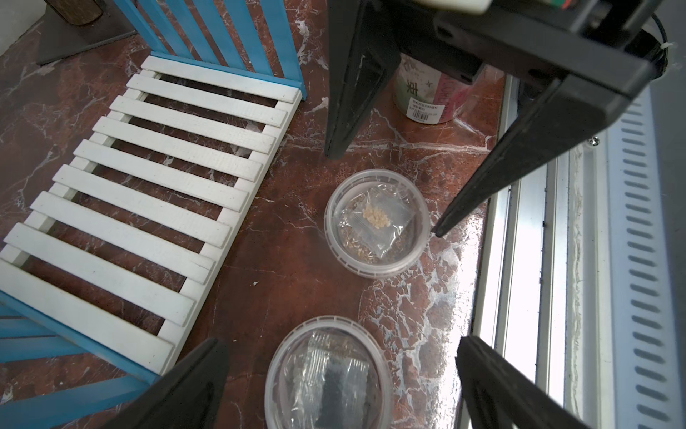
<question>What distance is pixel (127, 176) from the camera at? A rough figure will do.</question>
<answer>10 inches</answer>
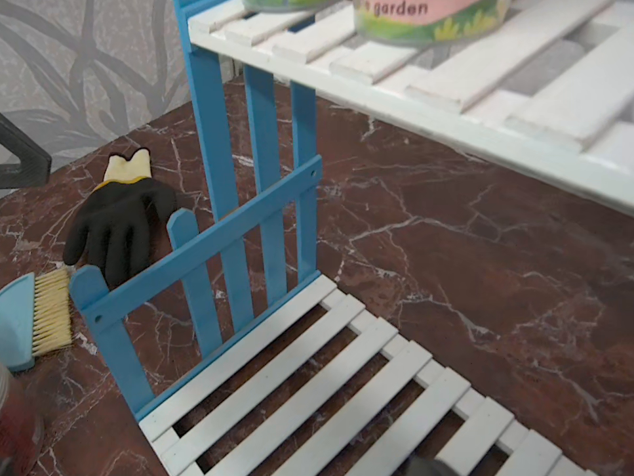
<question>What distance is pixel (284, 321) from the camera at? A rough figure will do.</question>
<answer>16 inches</answer>
